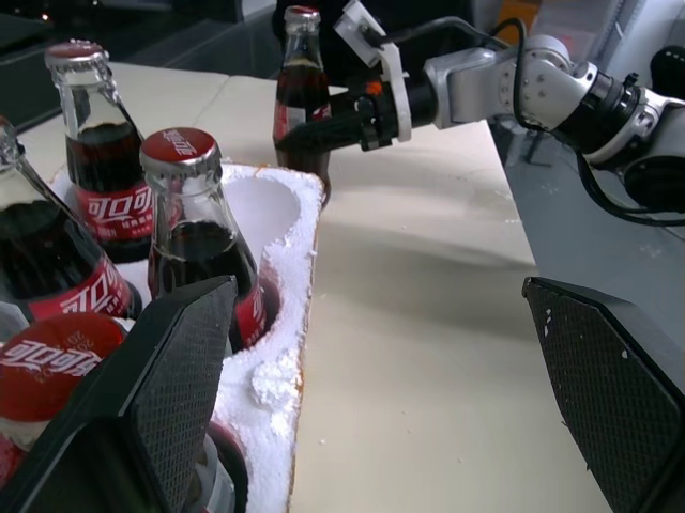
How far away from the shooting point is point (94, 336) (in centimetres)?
11.1

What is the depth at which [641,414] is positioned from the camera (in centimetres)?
6.3

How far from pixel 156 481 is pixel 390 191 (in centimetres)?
42.0

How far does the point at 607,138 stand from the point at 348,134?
211 millimetres

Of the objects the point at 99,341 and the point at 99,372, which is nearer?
the point at 99,372

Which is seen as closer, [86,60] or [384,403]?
[86,60]

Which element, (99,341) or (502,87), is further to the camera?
(502,87)

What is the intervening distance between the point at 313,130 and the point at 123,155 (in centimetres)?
16.1

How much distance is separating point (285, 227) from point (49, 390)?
170mm

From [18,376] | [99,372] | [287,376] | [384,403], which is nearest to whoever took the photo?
[99,372]

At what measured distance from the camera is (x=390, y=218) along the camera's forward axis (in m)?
0.423

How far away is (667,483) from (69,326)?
0.131m

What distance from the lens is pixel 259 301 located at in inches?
7.99

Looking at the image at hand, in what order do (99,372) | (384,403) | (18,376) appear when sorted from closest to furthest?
(99,372), (18,376), (384,403)

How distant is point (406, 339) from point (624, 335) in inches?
9.82

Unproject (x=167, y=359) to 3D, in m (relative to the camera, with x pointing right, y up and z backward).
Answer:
(-0.027, -0.016, -0.065)

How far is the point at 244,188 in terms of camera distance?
0.282 metres

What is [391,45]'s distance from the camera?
1.127ft

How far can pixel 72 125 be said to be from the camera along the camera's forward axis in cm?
22.4

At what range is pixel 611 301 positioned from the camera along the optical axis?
3.05 inches

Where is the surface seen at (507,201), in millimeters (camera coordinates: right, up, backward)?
(184, 63, -470)

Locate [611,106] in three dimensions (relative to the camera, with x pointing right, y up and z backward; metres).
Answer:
(0.212, 0.120, -0.329)

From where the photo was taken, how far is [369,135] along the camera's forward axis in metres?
0.355
